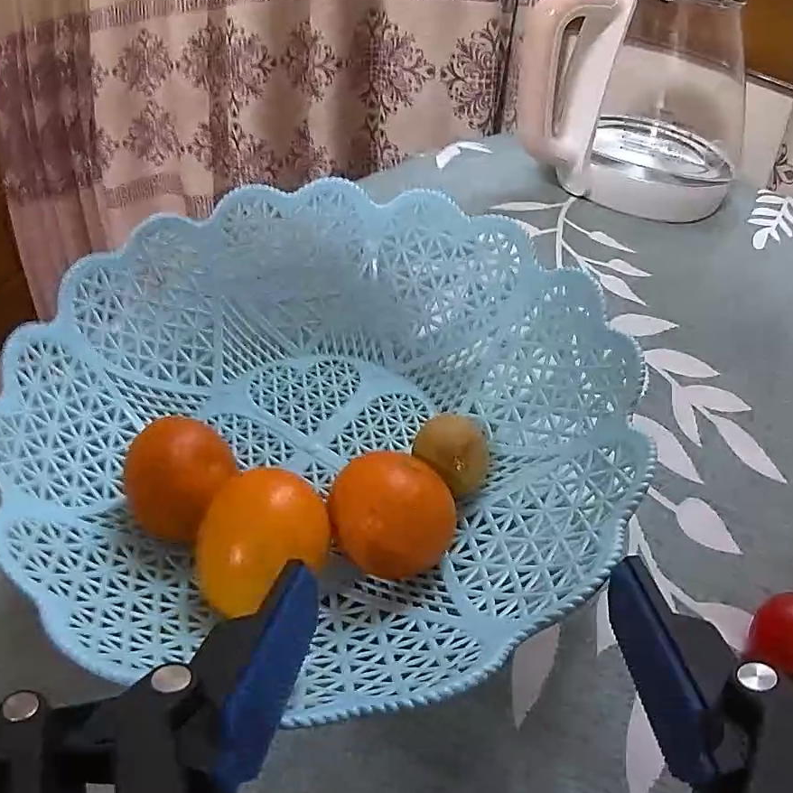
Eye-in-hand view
(1) If the wrist turned the camera toward the cherry tomato @ <790, 632>, would it be turning right or left?
Solution: right
(2) Rotating the image by a full turn, which half holds the cherry tomato @ <790, 632>, left or right?
Solution: right
